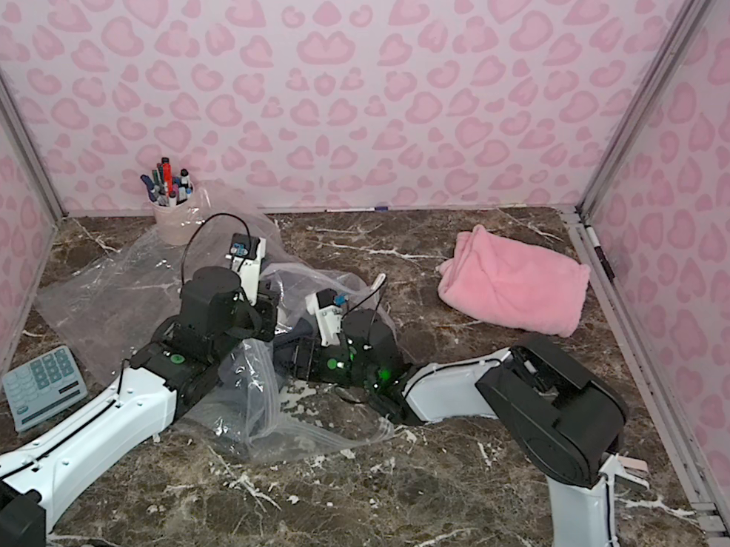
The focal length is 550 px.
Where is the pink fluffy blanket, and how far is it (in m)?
(500, 280), 1.062 m
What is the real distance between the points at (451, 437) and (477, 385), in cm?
38.5
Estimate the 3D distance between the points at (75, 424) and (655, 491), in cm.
85.2
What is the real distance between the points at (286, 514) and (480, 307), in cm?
50.3
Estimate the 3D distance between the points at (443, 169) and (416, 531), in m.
0.72
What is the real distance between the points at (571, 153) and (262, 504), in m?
0.93
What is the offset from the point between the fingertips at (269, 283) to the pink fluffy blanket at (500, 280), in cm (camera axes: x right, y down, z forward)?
43.4, 0.5, 22.2
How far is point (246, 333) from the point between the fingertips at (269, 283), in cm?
16.7
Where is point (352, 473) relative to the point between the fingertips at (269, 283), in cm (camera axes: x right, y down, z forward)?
12.9, 29.9, 2.9
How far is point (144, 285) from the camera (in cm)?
110.8
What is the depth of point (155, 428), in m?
0.57
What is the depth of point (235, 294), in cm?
63.9
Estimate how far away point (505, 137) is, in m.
1.13
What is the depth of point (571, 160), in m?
1.18
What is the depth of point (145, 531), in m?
0.82
